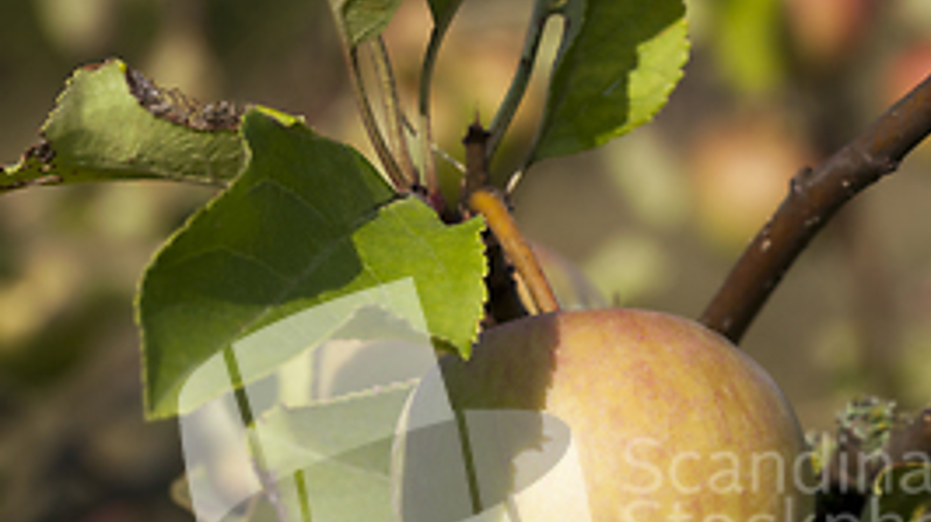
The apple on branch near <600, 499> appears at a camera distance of 379 mm.
